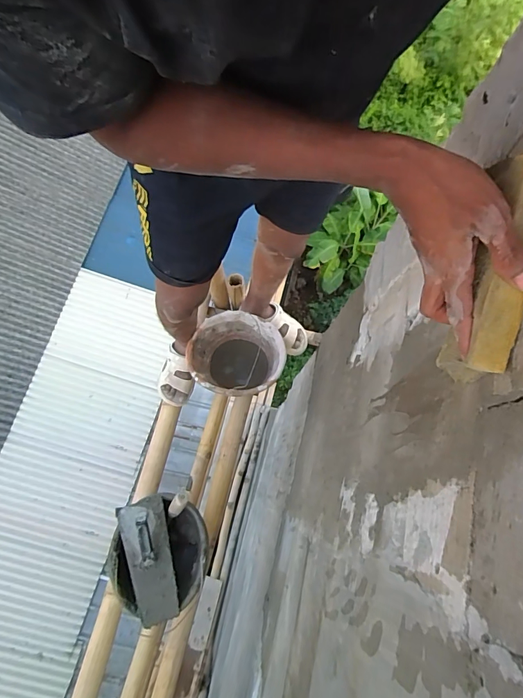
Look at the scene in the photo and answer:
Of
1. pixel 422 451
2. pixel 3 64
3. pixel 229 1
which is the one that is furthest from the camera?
pixel 422 451

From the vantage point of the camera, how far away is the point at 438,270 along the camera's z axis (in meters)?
0.321

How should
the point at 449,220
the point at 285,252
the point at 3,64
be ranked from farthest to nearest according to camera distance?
the point at 285,252 → the point at 449,220 → the point at 3,64

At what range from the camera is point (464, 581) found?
11.70 inches

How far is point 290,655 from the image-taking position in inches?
30.44

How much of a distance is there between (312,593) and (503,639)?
0.541 meters

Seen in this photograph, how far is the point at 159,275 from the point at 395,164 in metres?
0.532

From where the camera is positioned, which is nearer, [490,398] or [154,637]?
[490,398]

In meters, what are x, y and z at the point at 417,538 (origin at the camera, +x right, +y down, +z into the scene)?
(0.152, 0.185, 0.383)

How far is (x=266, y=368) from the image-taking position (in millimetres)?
1293

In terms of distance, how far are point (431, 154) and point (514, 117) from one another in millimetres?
158

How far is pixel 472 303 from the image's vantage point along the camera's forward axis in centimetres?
32.1

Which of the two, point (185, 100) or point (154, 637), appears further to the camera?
point (154, 637)

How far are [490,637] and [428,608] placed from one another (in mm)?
84

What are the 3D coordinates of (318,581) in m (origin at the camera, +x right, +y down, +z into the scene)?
(0.101, 0.411, 0.693)

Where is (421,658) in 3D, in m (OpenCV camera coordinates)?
(0.132, 0.255, 0.324)

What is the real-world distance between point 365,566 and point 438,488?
0.197m

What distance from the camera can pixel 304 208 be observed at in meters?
0.764

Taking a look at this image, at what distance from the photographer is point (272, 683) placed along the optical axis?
2.780 ft

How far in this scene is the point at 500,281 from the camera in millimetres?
298

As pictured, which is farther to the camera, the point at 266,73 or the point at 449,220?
the point at 266,73

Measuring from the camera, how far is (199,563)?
1.024 m

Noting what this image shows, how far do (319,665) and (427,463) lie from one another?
0.399 m
